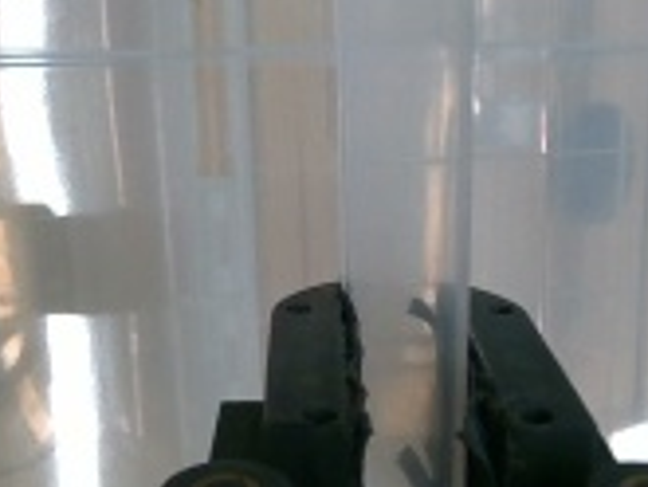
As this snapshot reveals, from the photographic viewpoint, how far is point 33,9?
246mm

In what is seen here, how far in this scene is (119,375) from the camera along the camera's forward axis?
26.8 centimetres

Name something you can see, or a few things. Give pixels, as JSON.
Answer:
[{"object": "clear upright wall", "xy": [402, 127]}]

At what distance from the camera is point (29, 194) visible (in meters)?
0.251

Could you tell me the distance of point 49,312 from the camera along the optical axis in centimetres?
25.7

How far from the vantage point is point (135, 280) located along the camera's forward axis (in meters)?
0.266

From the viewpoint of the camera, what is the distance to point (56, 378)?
260 mm

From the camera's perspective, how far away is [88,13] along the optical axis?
0.824 feet

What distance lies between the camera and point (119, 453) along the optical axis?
0.889ft
